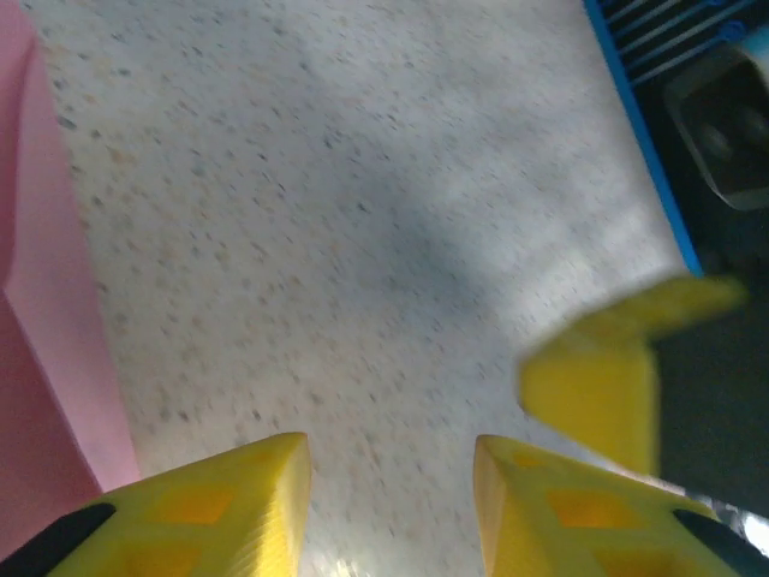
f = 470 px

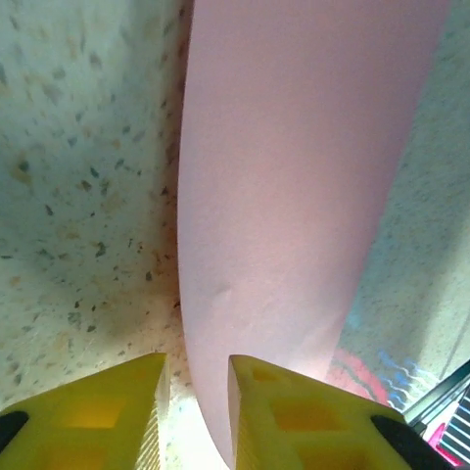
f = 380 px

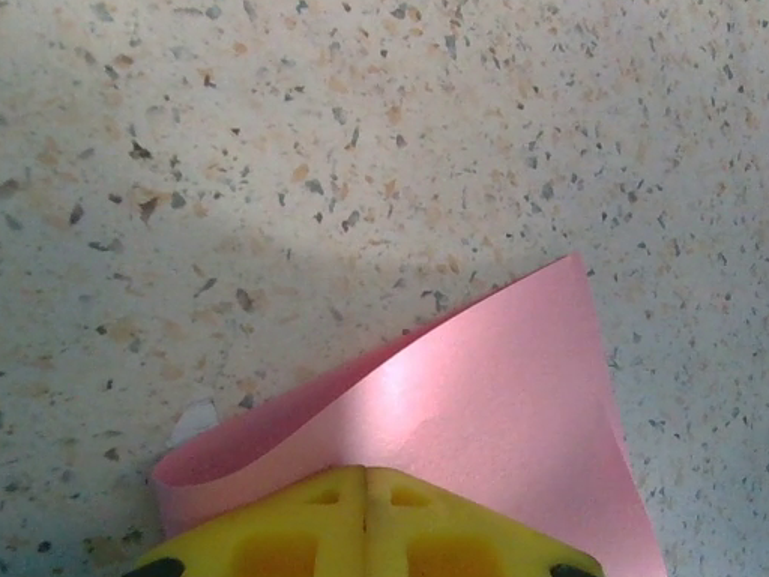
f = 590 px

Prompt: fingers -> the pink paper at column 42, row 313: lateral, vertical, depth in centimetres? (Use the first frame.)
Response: 9.6 cm left; 0.9 cm up; 4.1 cm forward.

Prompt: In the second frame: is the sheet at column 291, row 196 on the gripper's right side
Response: Yes.

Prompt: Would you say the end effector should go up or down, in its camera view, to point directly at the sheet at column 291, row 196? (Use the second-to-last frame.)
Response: Up.

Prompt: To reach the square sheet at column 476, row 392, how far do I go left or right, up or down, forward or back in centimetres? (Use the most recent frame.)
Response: 2.1 cm right; 0.6 cm up; 2.1 cm forward.

